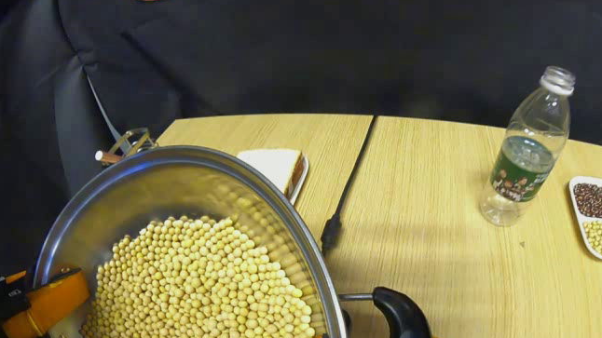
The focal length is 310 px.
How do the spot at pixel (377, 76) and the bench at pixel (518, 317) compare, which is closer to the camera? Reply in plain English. I'd say the bench at pixel (518, 317).
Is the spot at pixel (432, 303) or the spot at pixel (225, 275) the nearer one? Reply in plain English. The spot at pixel (225, 275) is in front.
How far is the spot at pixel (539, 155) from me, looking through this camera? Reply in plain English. Its depth is about 0.23 metres.
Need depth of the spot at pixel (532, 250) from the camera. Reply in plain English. 0.30 metres, roughly.
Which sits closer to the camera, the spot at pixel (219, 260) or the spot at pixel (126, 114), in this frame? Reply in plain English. That would be the spot at pixel (219, 260).
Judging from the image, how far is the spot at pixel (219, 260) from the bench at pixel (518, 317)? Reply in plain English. approx 0.32 metres
